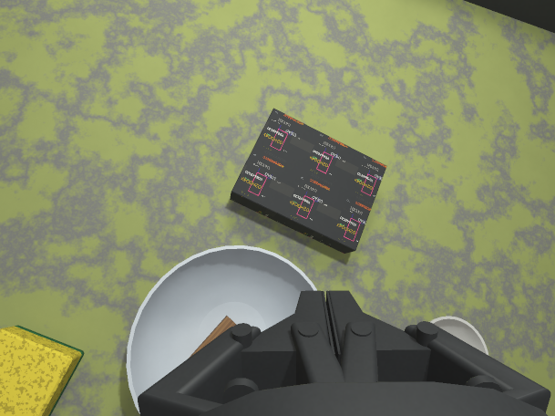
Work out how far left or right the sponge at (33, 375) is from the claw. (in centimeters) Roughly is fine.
left: 22 centimeters
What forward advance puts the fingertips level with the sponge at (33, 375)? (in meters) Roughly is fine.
about 0.15 meters
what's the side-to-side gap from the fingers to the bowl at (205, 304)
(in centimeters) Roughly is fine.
left: 10 centimeters
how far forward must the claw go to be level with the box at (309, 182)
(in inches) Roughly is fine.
about 11 inches
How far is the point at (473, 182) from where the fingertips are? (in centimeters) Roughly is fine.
about 44 centimeters
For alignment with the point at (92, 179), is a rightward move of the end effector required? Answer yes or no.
no
